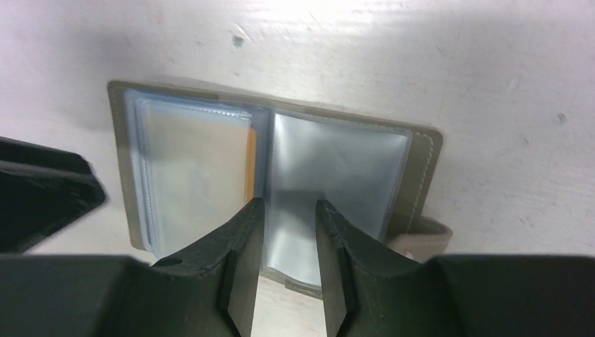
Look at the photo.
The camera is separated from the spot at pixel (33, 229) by 10.8 cm.
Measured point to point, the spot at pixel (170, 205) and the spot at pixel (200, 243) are 9.5 cm apart.
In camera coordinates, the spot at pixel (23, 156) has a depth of 11.4 cm.
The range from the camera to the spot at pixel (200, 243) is 8.8 cm.
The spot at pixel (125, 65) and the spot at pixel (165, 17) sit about 3.7 cm from each other.
